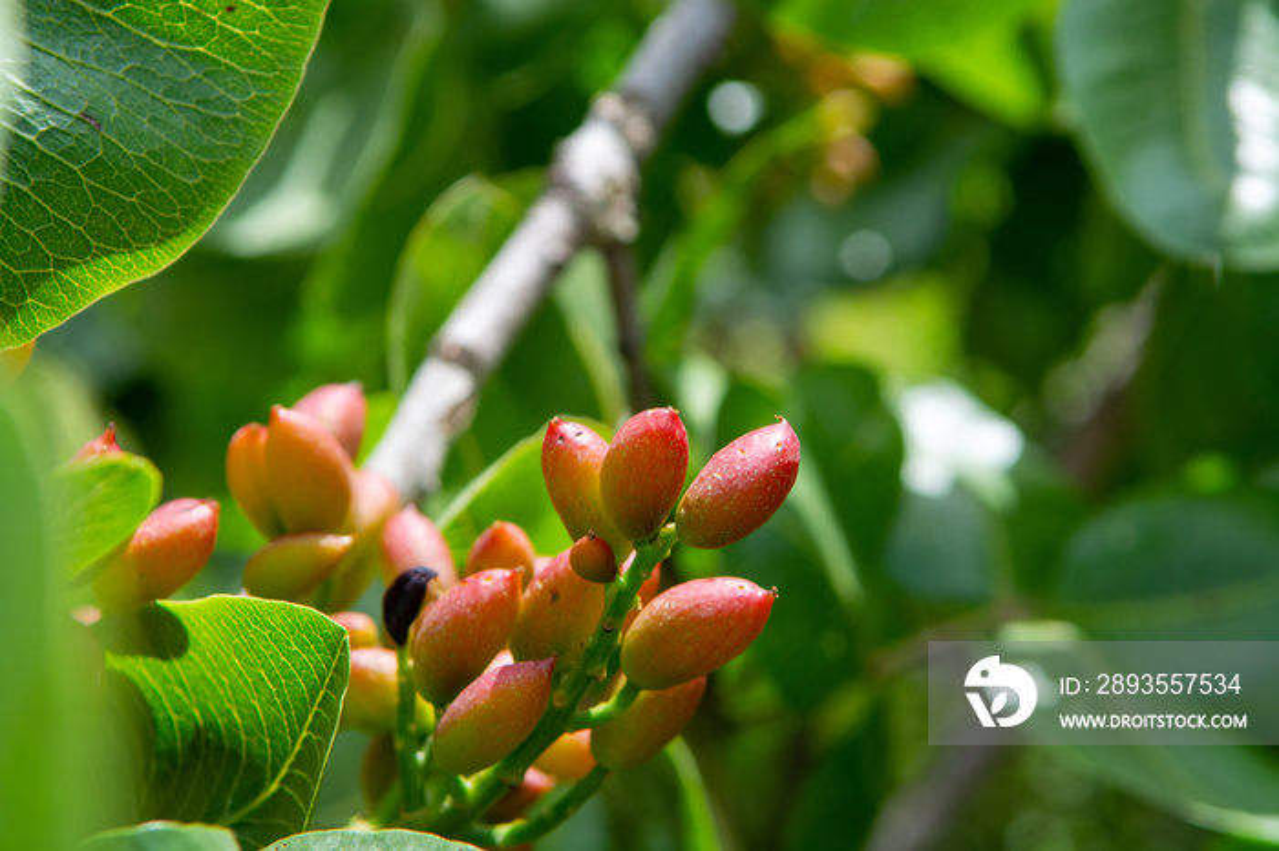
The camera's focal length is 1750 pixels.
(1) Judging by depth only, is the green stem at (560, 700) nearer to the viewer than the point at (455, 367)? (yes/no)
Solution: Yes
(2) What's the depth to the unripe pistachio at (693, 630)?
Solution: 19.2 cm
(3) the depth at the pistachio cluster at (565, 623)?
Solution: 20.3 cm
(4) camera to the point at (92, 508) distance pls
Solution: 20.5 cm
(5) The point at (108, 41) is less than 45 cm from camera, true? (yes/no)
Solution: Yes
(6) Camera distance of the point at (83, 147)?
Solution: 20.7 cm
